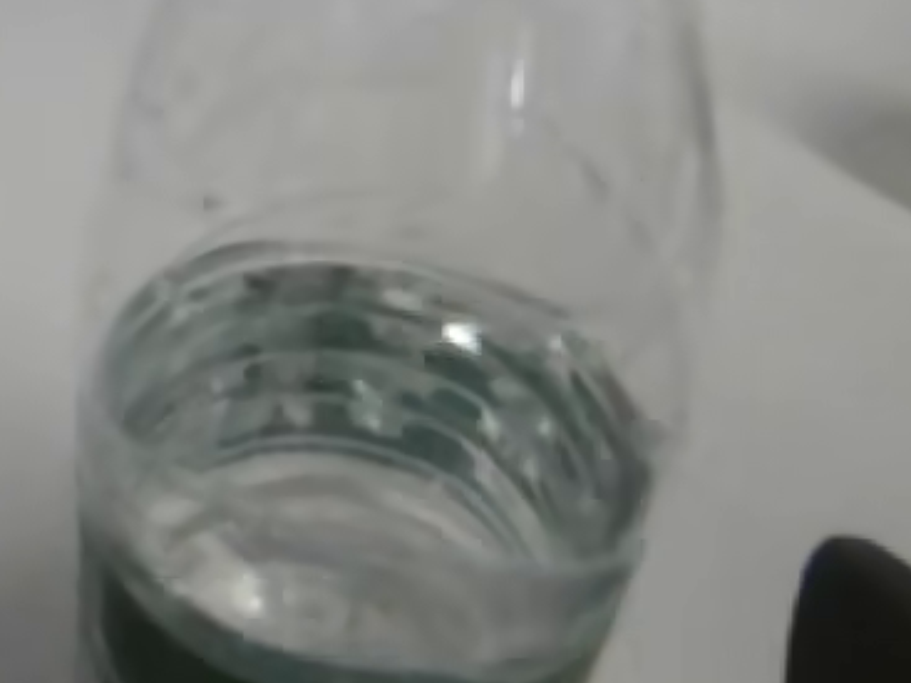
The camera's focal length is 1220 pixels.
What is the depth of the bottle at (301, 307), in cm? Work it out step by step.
True size ≈ 13.5 cm
Edge pixels: (91, 273), (686, 370)
Apparent size = √((686 − 91)² + (370 − 273)²) = 603 px
Depth = focal length × true size / apparent size = 1220 × 13.5 / 603 = 27.3 cm
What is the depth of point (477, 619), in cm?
10.9
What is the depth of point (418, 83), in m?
0.376
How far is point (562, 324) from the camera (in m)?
0.282
